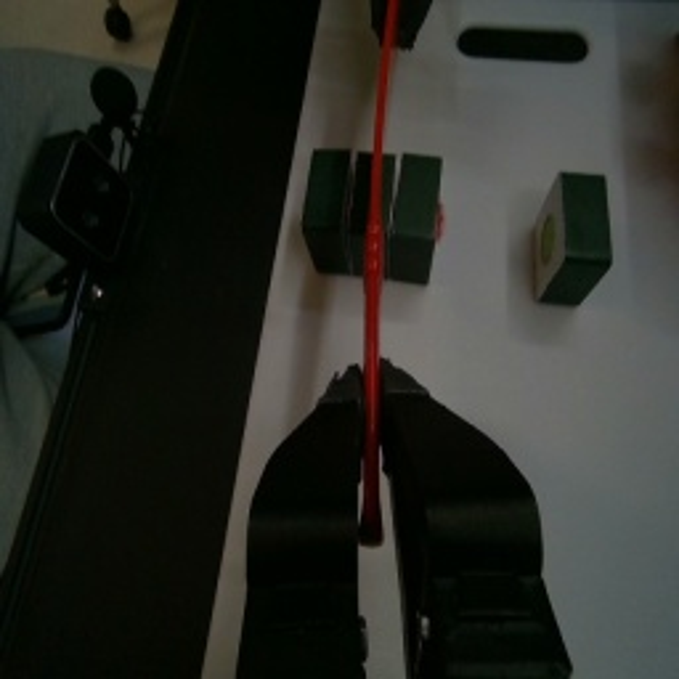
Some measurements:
Give me the range from the camera to the joined blocks seen at 340,213.
Answer:
20.3 cm
What's the as-the-crow-flies distance from the joined blocks seen at 340,213 to point 22,168?
Answer:
38.9 cm
Tell me if point 22,168 is beyond 20 cm from the camera.
Answer:
Yes
Point 208,637 or point 118,107: which one is nearer the camera?
Answer:
Point 208,637
Say the depth of point 635,80.
Answer:
25.3 cm
What is the depth value of point 385,550?
Answer:
19.7 cm
